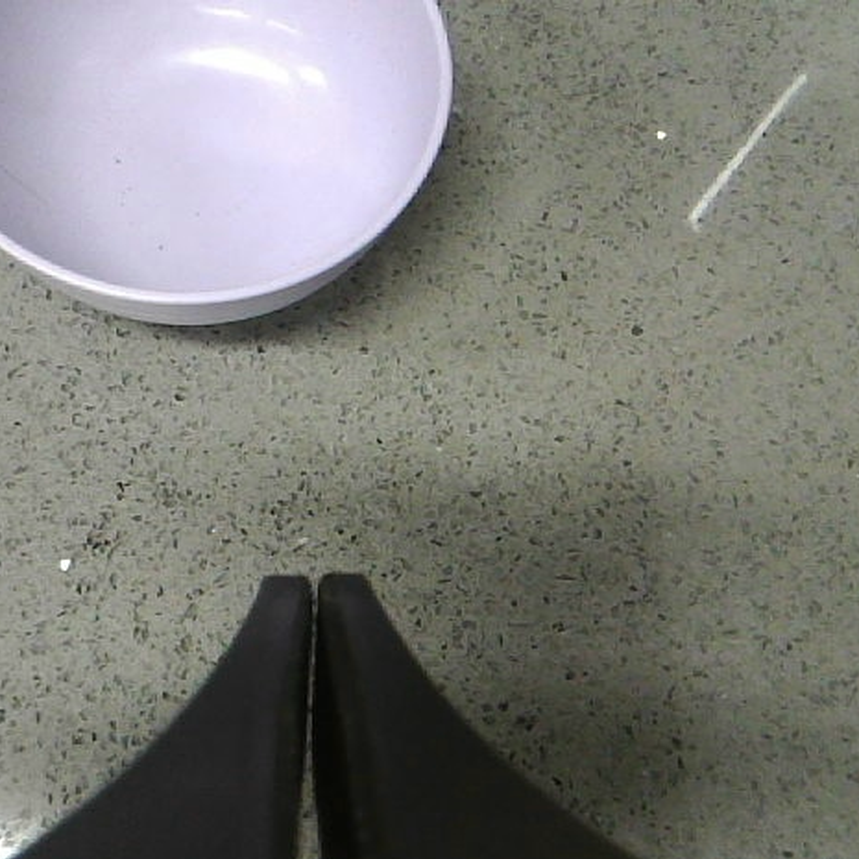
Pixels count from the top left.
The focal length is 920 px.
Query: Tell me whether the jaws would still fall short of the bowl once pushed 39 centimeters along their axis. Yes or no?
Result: No.
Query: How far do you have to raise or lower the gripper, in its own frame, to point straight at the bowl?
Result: Up: 4.3 centimeters.
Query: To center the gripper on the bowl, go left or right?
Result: Left.
